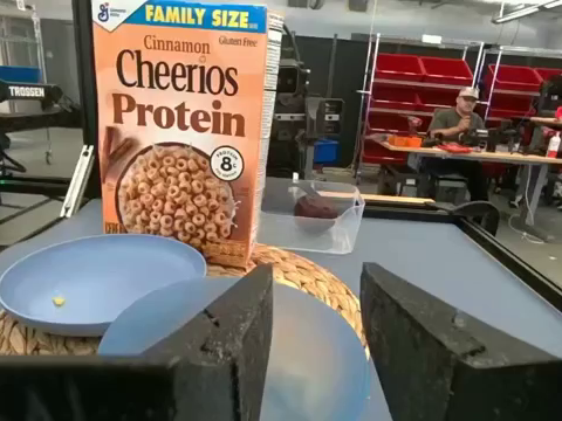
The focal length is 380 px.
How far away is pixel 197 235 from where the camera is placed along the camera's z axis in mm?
464

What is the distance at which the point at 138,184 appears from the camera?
455 mm

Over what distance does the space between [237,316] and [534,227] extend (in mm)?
3918

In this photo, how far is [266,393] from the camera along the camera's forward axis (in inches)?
11.34

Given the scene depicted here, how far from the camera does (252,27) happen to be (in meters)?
0.37

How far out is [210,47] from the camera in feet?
1.27

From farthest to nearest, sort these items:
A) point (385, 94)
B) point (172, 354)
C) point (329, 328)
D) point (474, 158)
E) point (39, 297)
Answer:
point (385, 94), point (474, 158), point (39, 297), point (329, 328), point (172, 354)

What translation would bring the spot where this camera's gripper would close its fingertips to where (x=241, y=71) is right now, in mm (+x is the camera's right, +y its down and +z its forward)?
(-50, -163, 282)

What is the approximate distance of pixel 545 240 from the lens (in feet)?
10.22

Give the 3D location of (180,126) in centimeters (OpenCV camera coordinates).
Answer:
(-11.2, -9.3, 42.2)

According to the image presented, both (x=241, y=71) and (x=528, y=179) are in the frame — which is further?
(x=528, y=179)

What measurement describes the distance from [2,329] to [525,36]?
5304 millimetres

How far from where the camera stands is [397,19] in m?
4.31

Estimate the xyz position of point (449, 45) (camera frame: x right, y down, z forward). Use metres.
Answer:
(1.847, -1.823, 4.168)

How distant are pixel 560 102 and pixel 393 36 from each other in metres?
1.83

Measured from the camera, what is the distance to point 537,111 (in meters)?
3.79

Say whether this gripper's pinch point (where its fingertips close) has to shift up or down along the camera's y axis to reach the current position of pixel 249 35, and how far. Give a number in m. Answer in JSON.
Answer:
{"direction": "up", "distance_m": 0.194}

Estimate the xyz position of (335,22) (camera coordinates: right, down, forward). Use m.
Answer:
(0.626, -2.165, 4.365)

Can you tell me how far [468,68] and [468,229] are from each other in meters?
4.00

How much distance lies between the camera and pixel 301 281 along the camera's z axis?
1.532 ft

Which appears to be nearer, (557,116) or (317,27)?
(557,116)

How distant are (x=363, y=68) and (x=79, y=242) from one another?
4218 mm

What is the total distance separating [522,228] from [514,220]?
0.15 metres

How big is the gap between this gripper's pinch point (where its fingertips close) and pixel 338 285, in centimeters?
36.9

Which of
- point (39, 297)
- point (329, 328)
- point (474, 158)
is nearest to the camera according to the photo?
point (329, 328)

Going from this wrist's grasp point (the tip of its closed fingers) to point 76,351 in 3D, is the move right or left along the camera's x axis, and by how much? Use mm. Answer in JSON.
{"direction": "left", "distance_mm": 182}

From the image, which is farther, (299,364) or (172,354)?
(299,364)
